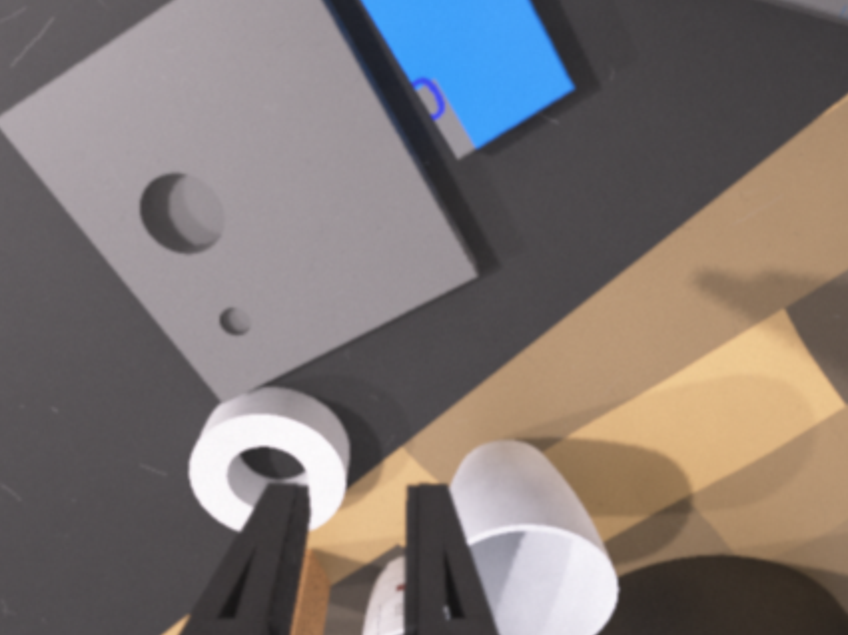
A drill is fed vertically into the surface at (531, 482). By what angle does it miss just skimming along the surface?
10°.
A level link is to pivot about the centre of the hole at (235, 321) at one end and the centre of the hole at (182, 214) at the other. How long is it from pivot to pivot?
41mm.
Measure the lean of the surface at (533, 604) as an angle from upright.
9°.
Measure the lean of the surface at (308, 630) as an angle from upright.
0°.
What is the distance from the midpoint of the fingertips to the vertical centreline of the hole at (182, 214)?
69mm.
